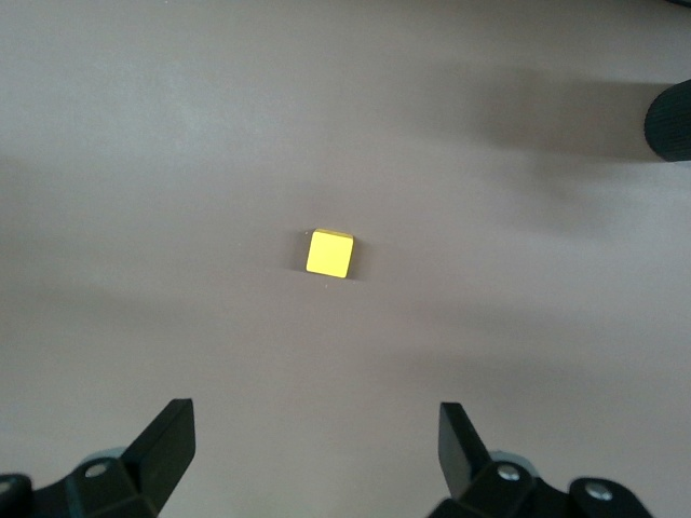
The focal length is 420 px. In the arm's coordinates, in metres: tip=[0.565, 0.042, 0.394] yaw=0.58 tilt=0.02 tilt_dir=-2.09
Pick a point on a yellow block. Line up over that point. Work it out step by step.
Yellow block: pixel (329, 254)
Going straight down, the gripper lands at: (341, 273)
Error right in the image ≈ -0.014 m
Error up in the image ≈ 0.024 m
Image right, in the arm's axes = (cos(yaw), sin(yaw)) = (cos(0.58), sin(0.58)) = (0.836, 0.548)
Image up, in the arm's axes = (-sin(yaw), cos(yaw)) = (-0.548, 0.836)
Move = error right × image right + error up × image up = -0.014 × (0.836, 0.548) + 0.024 × (-0.548, 0.836) = (-0.025, 0.012) m
New position = tip + move = (0.565, 0.042) + (-0.025, 0.012) = (0.540, 0.054) m
Distance to move = √((-0.025)² + 0.012²) = 0.028 m
Already lined up (within 0.02 m)? 0.028 ≥ 0.02, so no
